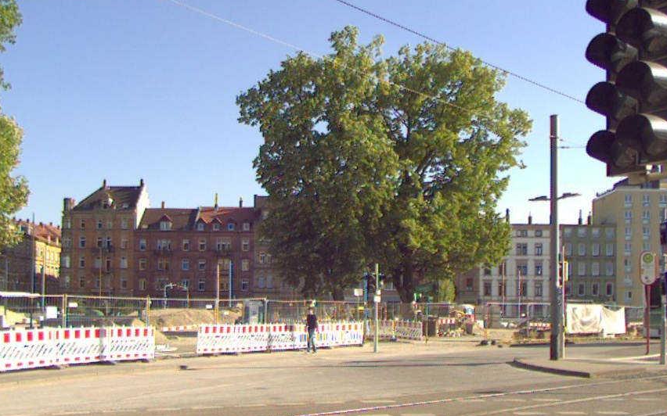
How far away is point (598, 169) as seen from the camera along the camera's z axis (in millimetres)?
4807

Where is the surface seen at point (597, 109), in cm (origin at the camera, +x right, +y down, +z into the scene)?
(153, -54, 470)

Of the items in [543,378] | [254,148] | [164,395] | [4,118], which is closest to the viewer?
[164,395]

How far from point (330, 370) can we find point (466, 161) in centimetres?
4009

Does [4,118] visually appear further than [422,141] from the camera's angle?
No

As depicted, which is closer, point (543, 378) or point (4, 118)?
point (543, 378)

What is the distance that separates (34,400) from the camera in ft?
38.9

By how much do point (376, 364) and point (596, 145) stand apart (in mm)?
16432

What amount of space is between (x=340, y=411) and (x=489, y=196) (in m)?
48.6

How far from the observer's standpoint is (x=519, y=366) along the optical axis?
64.4 ft

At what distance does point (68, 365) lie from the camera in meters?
19.2

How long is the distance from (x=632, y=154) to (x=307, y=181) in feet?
160

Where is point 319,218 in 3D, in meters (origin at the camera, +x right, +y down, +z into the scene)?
(-1.03, 0.74, 55.15)

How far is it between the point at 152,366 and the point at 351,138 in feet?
106

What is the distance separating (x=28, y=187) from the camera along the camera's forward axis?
41552 millimetres

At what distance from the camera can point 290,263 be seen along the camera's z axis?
54.4 metres

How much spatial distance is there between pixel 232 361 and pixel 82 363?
427 cm

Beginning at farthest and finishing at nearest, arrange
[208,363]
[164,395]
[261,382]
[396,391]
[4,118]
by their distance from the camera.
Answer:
[4,118] → [208,363] → [261,382] → [396,391] → [164,395]

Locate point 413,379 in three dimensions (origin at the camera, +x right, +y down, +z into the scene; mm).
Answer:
(1640, 3389, 15692)

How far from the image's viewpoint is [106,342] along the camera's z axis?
22606mm

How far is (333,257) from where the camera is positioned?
173 ft

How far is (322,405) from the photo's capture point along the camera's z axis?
38.7ft

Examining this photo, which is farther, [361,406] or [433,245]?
[433,245]
